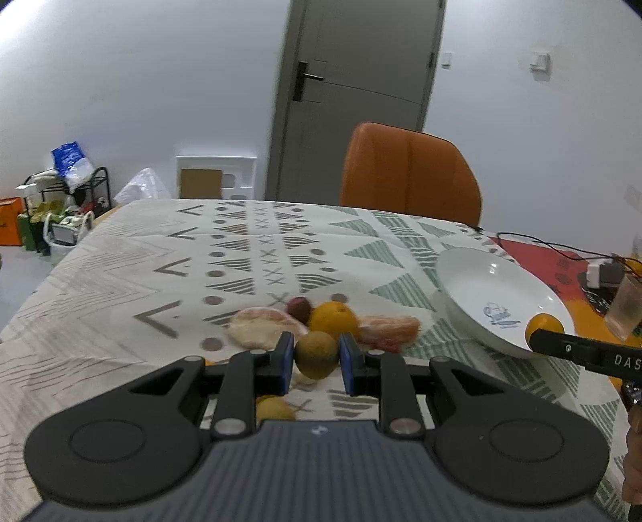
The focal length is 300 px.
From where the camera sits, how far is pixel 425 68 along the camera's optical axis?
4.657 ft

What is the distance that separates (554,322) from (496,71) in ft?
4.442

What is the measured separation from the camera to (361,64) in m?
1.375

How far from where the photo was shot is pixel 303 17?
1.180m

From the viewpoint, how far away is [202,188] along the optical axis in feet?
5.109

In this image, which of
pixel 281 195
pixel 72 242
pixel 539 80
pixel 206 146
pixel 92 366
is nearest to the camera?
pixel 92 366

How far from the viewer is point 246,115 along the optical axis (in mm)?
1445

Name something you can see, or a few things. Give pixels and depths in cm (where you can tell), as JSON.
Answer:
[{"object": "black cable", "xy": [541, 243]}, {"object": "brown kiwi-like fruit", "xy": [316, 353], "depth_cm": 12.6}, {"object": "orange chair", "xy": [409, 172], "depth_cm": 81.2}, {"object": "small yellow fruit", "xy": [275, 407], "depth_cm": 17.3}, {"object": "dark red fruit", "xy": [299, 308], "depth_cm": 26.2}, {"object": "white adapter", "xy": [593, 275]}]

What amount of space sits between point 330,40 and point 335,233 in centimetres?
145.5

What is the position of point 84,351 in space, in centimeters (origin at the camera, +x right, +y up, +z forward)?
(-19.8, -7.0, 18.6)

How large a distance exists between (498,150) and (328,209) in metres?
1.004

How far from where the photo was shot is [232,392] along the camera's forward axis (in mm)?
73

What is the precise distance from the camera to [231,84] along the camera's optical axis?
4.374ft

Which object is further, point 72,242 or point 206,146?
point 206,146

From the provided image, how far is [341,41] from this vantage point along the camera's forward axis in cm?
128.6

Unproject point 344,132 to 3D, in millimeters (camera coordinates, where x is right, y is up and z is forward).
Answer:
(149, 777, 1588)

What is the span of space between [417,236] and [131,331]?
42.7cm

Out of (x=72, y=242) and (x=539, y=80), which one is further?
(x=72, y=242)
